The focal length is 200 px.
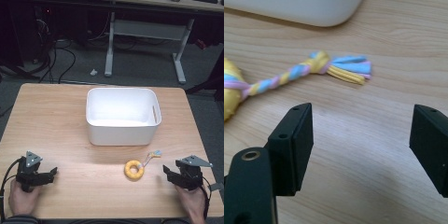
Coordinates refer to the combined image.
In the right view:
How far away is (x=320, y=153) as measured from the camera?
13.4cm

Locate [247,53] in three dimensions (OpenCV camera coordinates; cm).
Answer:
(-7.9, -5.3, 18.6)

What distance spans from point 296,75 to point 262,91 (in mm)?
27

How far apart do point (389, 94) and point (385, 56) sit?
0.134 feet

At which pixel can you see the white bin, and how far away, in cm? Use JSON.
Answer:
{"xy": [288, 9], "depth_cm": 18.3}

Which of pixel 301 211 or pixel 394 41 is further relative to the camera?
pixel 394 41

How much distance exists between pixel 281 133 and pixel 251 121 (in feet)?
0.278

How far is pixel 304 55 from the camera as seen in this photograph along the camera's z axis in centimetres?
18.1

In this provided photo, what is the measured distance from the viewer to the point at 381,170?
12.6cm

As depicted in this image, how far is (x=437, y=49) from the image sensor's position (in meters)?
0.176

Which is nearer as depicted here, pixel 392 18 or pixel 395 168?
pixel 395 168

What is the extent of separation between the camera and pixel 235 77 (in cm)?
14.6

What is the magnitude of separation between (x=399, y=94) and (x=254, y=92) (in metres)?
0.109

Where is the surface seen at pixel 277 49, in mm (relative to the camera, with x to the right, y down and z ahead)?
(-53, -57, 187)

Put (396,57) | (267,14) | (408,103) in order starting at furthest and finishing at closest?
(267,14)
(396,57)
(408,103)

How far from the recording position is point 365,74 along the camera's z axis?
15.9cm

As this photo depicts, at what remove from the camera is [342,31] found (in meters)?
0.195

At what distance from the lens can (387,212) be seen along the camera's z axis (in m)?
0.114
